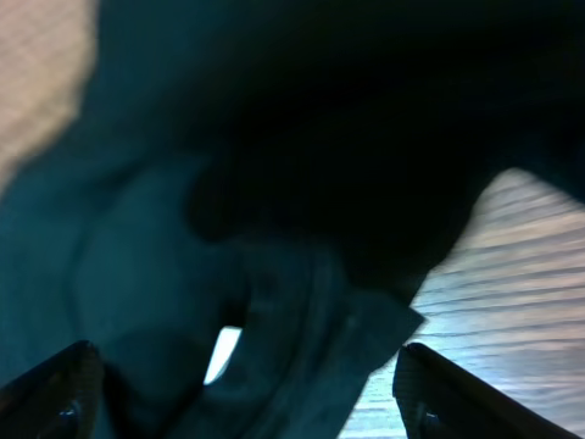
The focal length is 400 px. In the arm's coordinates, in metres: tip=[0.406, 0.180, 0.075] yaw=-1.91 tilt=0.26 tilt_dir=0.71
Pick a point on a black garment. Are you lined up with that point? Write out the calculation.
Black garment: pixel (246, 196)
Going straight down, the gripper lands at: (289, 248)
Gap right in the image ≈ -0.019 m
Gap up in the image ≈ 0.020 m
Image right, in the arm's axes = (cos(yaw), sin(yaw)) = (cos(-1.91), sin(-1.91)) = (-0.333, -0.943)
Image up, in the arm's axes = (-sin(yaw), cos(yaw)) = (0.943, -0.333)
Move = gap right · image right + gap up · image up = -0.019 · (-0.333, -0.943) + 0.020 · (0.943, -0.333) = (0.025, 0.011) m
Goal = tip + move = (0.406, 0.180) + (0.025, 0.011) = (0.431, 0.191) m
Distance to move = √(0.025² + 0.011²) = 0.027 m
Lined up (within 0.02 m)? 0.027 ≥ 0.02, so no
